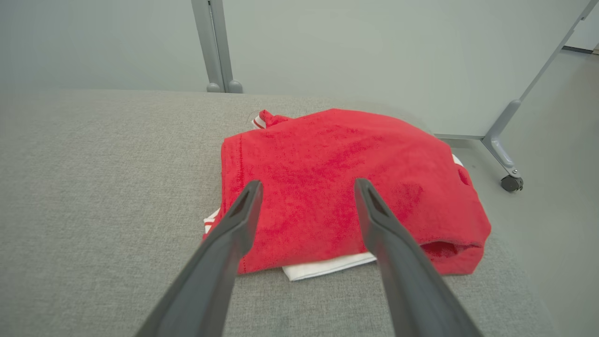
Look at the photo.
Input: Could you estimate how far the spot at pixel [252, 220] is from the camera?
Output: 3.5 inches.
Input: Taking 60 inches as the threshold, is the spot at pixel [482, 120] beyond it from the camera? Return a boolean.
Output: False
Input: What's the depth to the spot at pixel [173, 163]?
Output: 9.9 inches.
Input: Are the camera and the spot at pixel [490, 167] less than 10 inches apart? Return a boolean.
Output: False
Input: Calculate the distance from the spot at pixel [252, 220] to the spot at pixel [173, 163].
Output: 8.1 inches.
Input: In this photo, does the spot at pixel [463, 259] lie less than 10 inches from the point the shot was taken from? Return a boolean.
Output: True
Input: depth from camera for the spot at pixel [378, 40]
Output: 22.8 inches.
